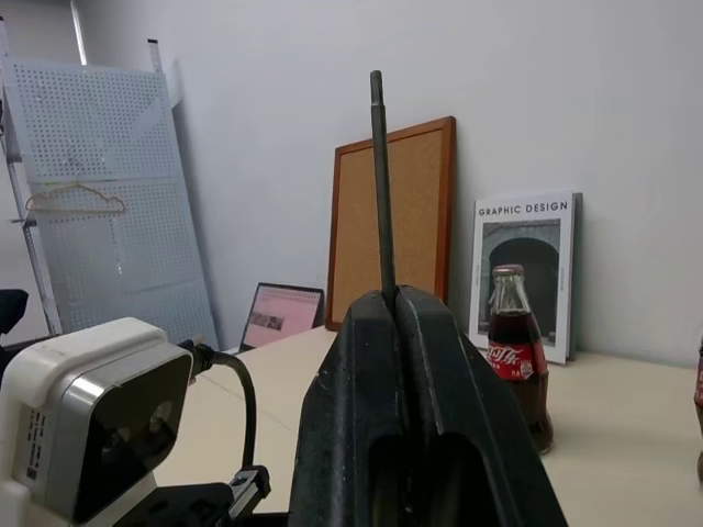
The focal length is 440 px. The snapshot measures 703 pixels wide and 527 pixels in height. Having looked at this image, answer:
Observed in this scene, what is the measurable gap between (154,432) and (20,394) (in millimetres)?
45

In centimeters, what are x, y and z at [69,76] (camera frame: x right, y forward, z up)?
(-85.8, 133.5, 58.8)

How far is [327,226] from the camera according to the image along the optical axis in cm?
103.3

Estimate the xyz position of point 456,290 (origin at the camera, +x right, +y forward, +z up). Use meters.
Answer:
(0.203, 0.795, -0.047)

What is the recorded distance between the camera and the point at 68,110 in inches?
52.61

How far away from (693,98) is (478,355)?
624 millimetres

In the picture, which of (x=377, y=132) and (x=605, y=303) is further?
(x=605, y=303)

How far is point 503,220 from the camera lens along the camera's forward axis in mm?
679

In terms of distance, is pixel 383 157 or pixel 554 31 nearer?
pixel 383 157

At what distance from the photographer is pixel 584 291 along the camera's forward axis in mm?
632

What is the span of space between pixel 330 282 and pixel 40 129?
41.82 inches

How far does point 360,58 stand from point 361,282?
450 millimetres

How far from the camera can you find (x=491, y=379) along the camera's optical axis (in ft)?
0.218

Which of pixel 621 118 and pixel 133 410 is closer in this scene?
pixel 133 410

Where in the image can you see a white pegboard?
[120, 197]

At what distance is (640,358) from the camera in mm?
587

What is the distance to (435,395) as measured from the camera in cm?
6.1

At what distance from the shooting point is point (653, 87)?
0.534 metres
